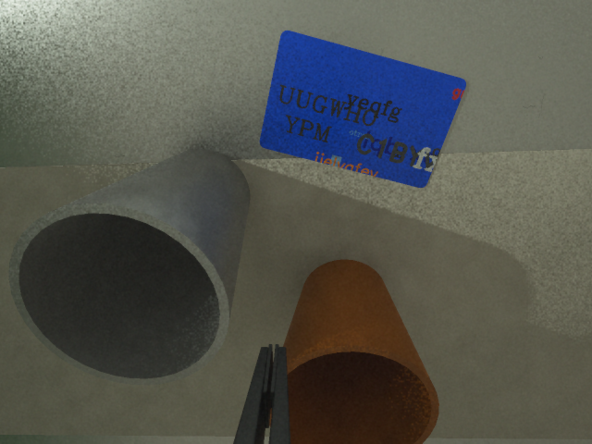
the card at (358,109) depth (cm) = 18.9
the cup at (354,380) depth value (cm) = 21.0
camera-to-spot at (462,266) distance (cm) = 22.1
measured depth of the spot at (166,378) (cm) = 14.0
the cup at (354,380) / the card at (358,109) distance (cm) = 13.7
